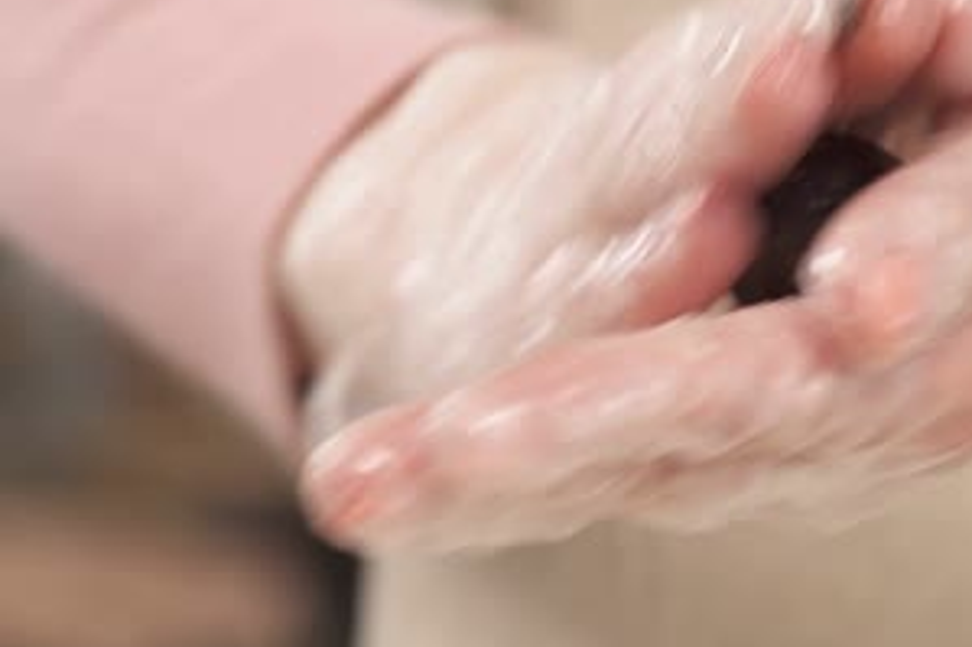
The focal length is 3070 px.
- physical length of the dark brown dough: 1.5 inches
- the dark brown dough camera depth: 21.7 inches
